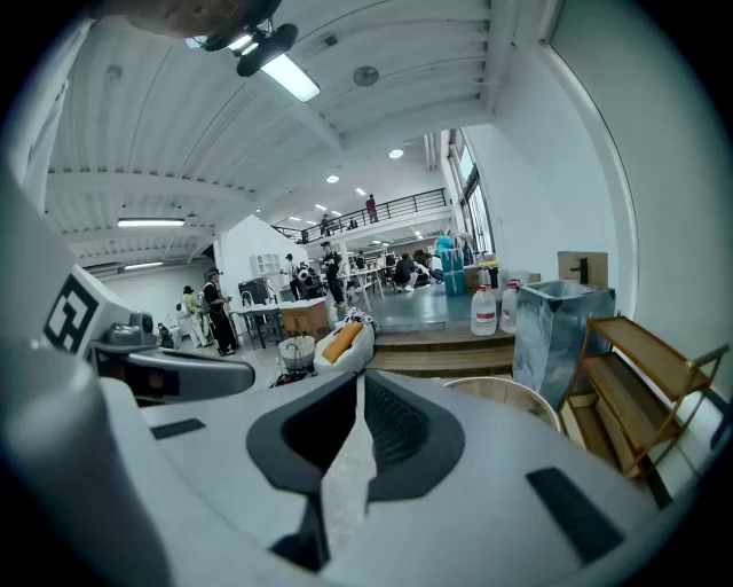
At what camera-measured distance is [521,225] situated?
5.328 feet

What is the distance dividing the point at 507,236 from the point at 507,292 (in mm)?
1135

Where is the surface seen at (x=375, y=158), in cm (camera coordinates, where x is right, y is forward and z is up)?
(40.1, 643.8, 580.8)

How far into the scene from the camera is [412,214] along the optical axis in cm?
716.7

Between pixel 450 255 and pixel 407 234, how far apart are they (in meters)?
5.222

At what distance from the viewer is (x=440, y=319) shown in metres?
2.193

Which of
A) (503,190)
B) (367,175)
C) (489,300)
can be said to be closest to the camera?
(489,300)

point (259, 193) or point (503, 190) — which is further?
point (259, 193)

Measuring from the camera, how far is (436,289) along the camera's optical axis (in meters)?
4.041

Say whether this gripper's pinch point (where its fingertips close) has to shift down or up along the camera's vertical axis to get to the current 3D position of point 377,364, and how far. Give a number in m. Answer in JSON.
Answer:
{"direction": "down", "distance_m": 0.713}

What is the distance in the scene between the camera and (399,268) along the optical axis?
14.878 feet

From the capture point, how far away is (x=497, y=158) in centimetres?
167.1

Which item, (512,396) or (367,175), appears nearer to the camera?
(512,396)

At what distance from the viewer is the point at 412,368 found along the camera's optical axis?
5.218 ft

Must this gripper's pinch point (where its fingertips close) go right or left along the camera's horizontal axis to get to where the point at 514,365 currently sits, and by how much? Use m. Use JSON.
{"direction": "right", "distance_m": 1.273}

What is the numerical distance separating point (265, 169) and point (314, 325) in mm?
2492

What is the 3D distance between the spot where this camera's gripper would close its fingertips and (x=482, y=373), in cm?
175.9

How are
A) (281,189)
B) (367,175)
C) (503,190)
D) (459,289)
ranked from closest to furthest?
1. (503,190)
2. (281,189)
3. (459,289)
4. (367,175)

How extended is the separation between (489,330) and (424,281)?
3489 mm

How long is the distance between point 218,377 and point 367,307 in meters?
3.398

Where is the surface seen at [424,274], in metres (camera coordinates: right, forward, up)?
(1.803, 5.185, 0.566)

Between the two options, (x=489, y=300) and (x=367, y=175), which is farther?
(x=367, y=175)

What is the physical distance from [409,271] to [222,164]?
4364 mm

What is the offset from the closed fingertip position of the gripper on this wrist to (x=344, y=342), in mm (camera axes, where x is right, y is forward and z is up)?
(-222, 1680, -467)

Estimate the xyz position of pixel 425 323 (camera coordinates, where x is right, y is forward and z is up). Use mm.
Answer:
(772, 2165, -401)

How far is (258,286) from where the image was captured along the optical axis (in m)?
3.851

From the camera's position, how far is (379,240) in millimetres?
8298
